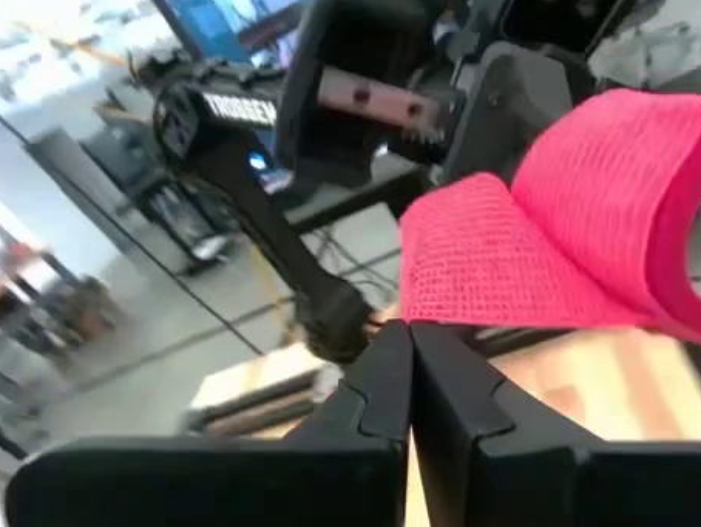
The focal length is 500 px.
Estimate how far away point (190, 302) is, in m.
4.25
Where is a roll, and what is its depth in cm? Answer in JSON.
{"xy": [666, 226], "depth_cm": 8.7}
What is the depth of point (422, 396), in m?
0.08
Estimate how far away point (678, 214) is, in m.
0.09
